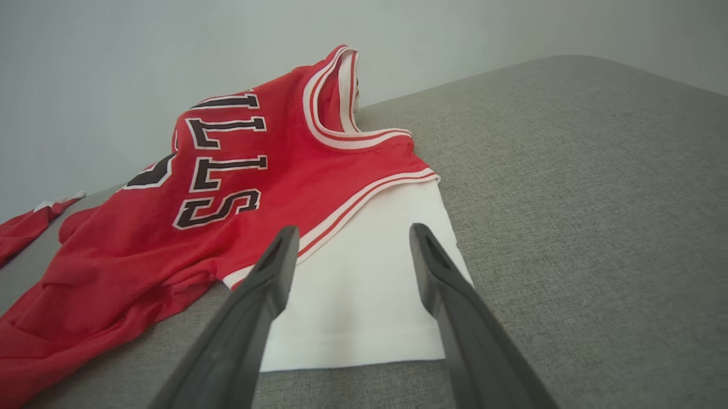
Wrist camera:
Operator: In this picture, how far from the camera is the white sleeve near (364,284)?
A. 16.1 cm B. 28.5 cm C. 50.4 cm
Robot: A
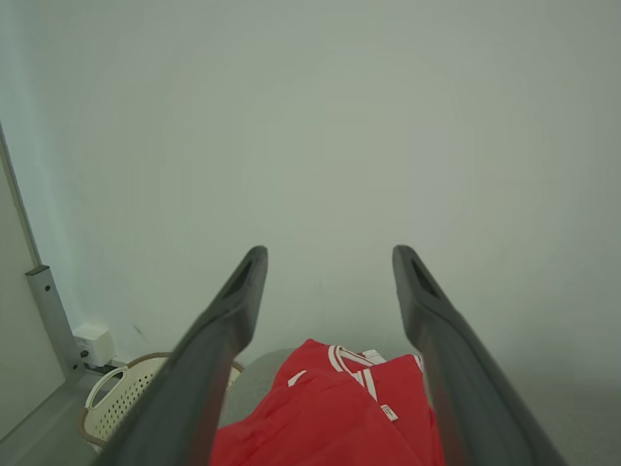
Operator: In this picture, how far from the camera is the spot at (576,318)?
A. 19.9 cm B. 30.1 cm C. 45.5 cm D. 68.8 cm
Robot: C
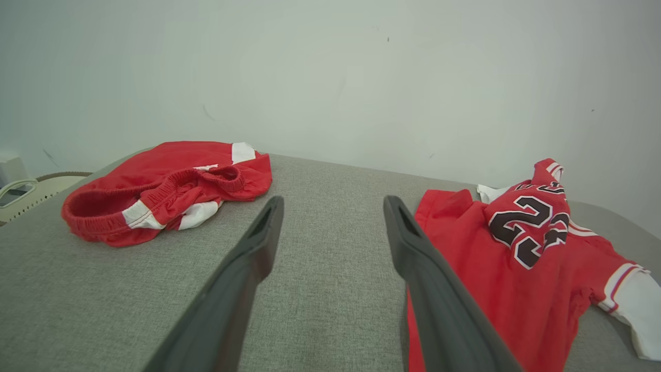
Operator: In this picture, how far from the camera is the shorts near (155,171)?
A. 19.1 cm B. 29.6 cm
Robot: B
